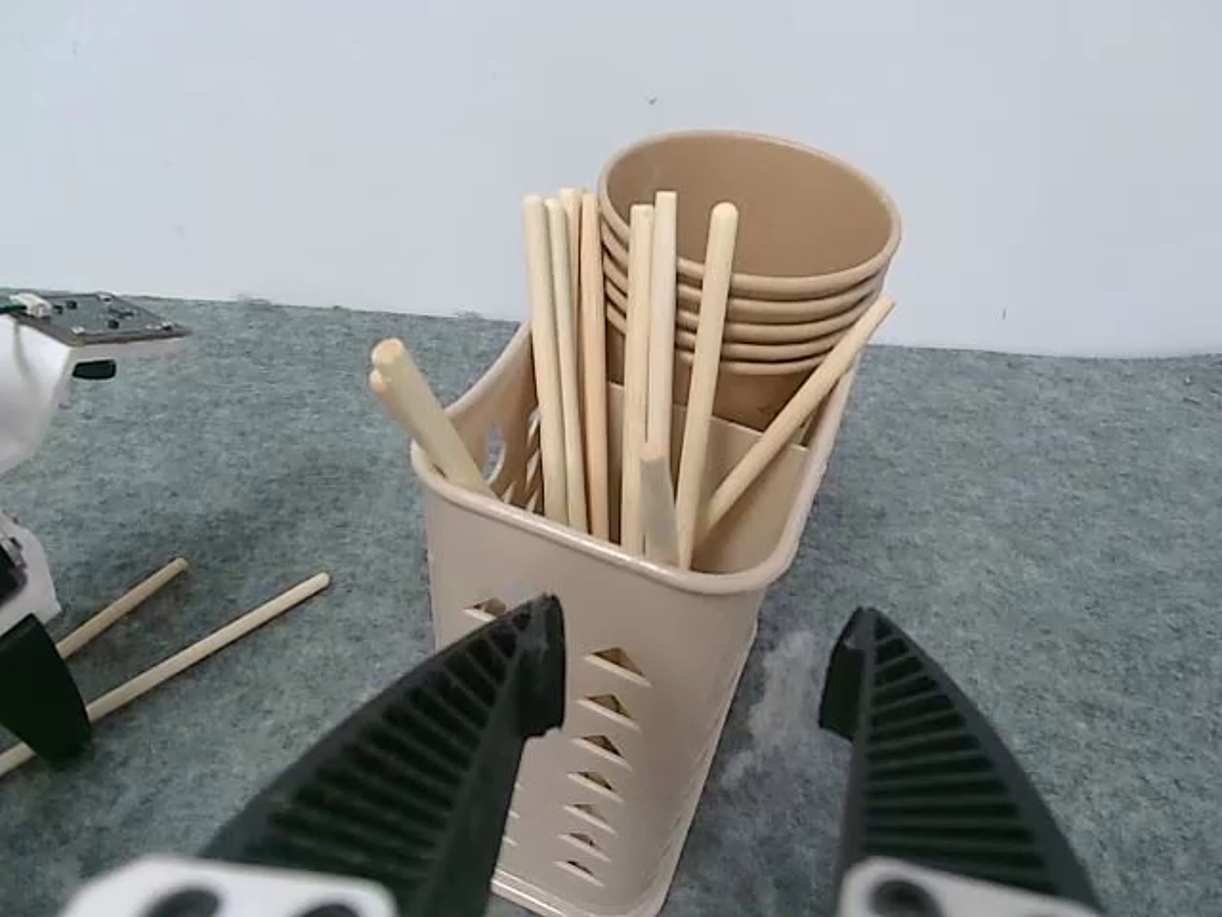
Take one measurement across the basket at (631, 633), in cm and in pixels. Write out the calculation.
Real size ≈ 6.9 cm
Edges: (428, 547), (744, 660)
Size in the image = √((744 − 428)² + (660 − 547)²) = 336 px
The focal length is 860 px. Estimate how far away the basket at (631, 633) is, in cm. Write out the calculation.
Depth = focal length × real size / size in the image = 860 × 6.9 / 336 = 17.7 cm
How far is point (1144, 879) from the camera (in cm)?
28.1
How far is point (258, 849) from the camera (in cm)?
7.8
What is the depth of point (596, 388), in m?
0.216
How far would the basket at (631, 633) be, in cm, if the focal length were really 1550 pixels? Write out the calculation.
Depth = focal length × real size / size in the image = 1550 × 6.9 / 336 = 31.8 cm
